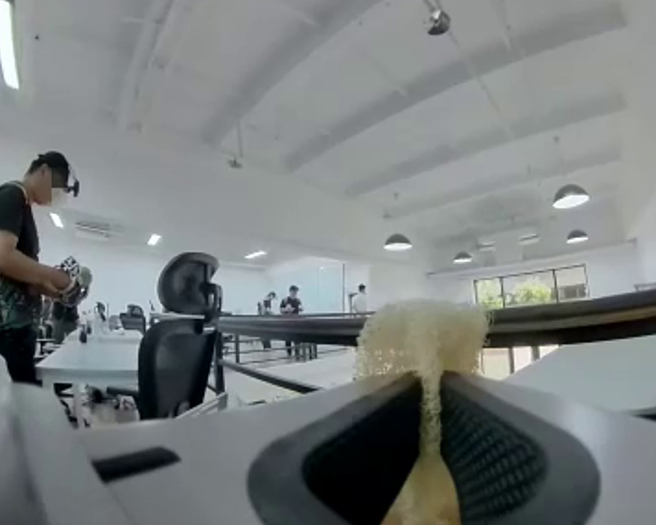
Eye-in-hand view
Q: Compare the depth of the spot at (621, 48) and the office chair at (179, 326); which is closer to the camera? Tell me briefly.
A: The office chair at (179, 326), it seems.
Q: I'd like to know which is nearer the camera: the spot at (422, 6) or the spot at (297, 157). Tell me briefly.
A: Looks like the spot at (422, 6).
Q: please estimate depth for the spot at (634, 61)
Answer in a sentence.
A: The spot at (634, 61) sits about 137 cm away.
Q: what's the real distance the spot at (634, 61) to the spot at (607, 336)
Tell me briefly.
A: Just about 397 cm.
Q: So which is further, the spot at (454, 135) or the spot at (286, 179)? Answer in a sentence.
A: The farther one is the spot at (286, 179).
